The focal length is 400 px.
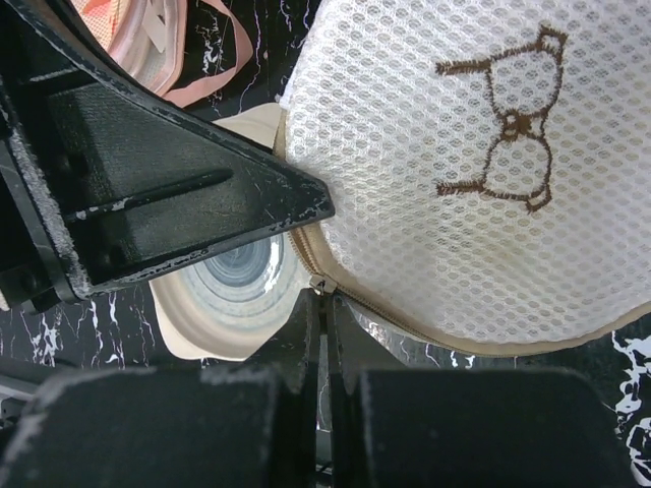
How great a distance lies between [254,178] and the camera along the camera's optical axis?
128mm

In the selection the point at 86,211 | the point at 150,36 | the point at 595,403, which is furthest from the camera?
the point at 150,36

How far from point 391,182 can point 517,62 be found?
0.051 metres

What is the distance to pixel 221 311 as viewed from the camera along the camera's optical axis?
33.0 centimetres

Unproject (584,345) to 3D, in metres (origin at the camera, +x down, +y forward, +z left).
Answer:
(0.054, 0.221, -0.143)

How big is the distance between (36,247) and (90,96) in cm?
4.5

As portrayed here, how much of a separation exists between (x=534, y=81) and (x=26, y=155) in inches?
5.68

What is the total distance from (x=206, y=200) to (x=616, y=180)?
0.426ft

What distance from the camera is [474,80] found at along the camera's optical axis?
12.0cm

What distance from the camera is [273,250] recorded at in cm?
30.2

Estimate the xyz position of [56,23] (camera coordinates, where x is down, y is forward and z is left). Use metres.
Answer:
(-0.060, 0.105, 0.073)

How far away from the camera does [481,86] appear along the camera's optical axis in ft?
0.394

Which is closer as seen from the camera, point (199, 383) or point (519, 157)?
point (199, 383)

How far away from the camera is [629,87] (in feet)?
0.382

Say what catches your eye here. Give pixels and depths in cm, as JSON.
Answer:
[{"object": "small line drawing", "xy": [514, 132], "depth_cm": 12.3}]

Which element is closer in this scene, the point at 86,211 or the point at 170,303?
the point at 86,211

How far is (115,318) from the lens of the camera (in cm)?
41.4

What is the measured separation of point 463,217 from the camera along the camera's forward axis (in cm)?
13.1
